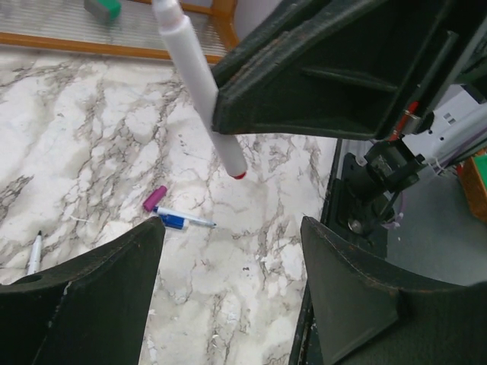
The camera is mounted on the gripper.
**Question:** Does the thin white pen near 176,30 fail to be nearer the lens than the blue-ended pen near 173,222?
A) no
B) yes
**Answer:** A

**Question:** Suppose the blue-ended pen near 173,222 and the thin white pen near 176,30 were shifted, keeping their distances from the camera, so it looked straight through both. Which would be in front, the blue-ended pen near 173,222 or the thin white pen near 176,30?
A) the blue-ended pen
B) the thin white pen
**Answer:** B

**Question:** When adding a border on one side to centre the pink cap near 154,198, which side is left without a border, right or left?
A) left
B) right
**Answer:** B

**Question:** In a top-to-bottom list of what's in the photo, would the pink cap near 154,198 be placed ahead of the thin white pen near 176,30?
A) no
B) yes
**Answer:** A

